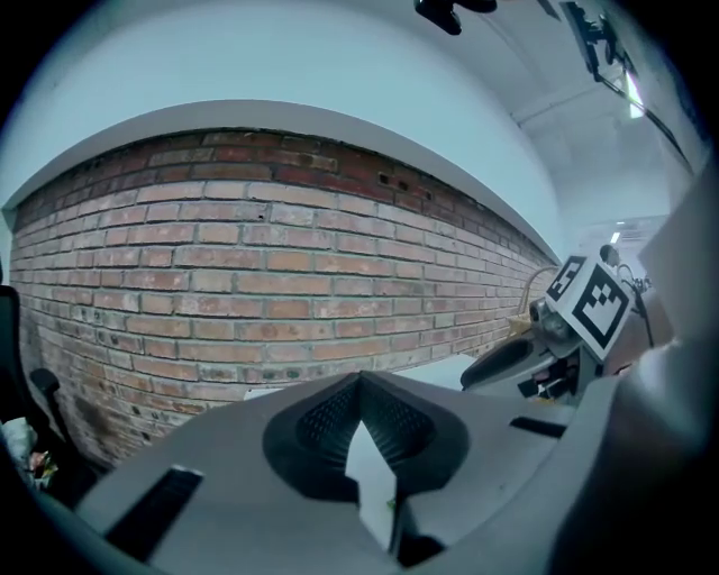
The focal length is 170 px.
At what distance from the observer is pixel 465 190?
564mm

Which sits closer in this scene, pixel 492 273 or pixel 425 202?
pixel 425 202

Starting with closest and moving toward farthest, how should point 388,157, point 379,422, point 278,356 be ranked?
point 379,422 → point 278,356 → point 388,157

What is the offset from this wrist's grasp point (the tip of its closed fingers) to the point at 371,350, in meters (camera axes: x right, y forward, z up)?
(0.031, 0.381, -0.132)

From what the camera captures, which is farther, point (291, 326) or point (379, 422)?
point (291, 326)

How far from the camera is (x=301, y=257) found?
0.41 meters

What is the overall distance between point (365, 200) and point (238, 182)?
1.161 ft

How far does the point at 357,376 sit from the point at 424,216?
60.3 centimetres

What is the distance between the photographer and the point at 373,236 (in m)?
0.48

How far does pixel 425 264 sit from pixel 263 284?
0.50m

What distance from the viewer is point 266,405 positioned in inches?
2.40

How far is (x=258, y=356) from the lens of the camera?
0.38 meters

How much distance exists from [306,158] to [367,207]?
228 mm

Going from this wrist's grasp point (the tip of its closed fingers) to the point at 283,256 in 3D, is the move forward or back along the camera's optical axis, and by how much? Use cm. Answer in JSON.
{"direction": "forward", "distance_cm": 28.5}

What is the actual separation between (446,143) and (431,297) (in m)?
0.53

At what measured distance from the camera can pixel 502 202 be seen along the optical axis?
0.58 meters

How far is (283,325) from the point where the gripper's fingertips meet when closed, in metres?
0.35

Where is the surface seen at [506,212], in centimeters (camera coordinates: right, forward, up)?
(75.2, 66.0, 39.0)

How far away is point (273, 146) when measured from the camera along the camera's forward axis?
1.191 ft

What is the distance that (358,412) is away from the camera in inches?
3.83

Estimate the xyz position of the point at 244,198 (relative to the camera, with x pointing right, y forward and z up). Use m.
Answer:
(-0.286, 0.350, 0.229)

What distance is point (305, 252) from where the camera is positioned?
1.362 feet

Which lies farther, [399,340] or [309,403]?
[399,340]

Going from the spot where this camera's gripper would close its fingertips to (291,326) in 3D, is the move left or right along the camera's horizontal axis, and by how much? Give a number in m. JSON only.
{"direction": "left", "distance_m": 0.176}

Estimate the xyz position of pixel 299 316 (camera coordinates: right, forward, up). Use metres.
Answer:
(-0.148, 0.413, -0.068)

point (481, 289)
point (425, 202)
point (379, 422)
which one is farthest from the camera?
point (481, 289)

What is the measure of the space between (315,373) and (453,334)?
1.793 feet
